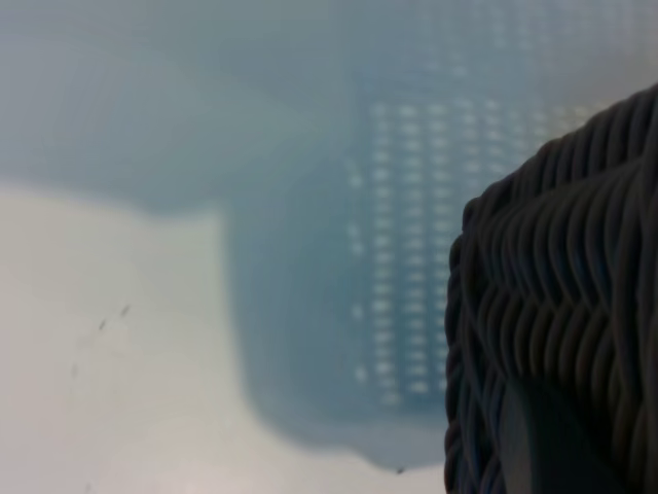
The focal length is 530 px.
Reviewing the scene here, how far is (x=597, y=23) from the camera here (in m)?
0.194

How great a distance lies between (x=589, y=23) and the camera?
0.193 metres

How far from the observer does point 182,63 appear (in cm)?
14.6
